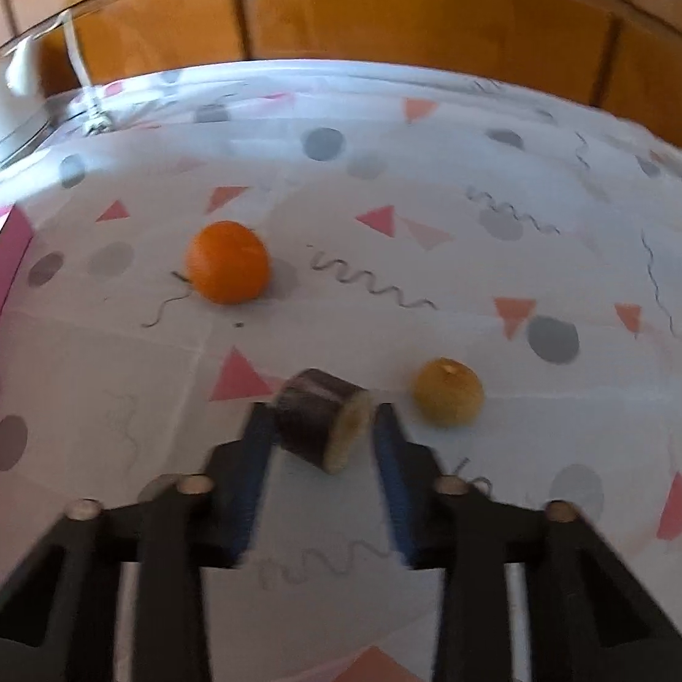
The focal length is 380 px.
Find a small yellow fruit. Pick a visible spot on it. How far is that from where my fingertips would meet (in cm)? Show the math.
Where the fingertips would meet: at (323, 417), depth: about 12.9 cm
Small yellow fruit: at (447, 392), depth: about 13.1 cm
Forward = object depth - fingertip depth = 13.1 - 12.9 = 0.2 cm
Right of the fingertips: about 4.5 cm
Down from the fingertips: about -0.7 cm
Straight-line distance = sqrt(forward^2 + right^2 + down^2) = sqrt(0.2^2 + 4.5^2 + (-0.7)^2) = 4.6 cm
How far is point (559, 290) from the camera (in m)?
0.177
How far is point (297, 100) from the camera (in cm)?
25.0
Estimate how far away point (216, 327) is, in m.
0.173
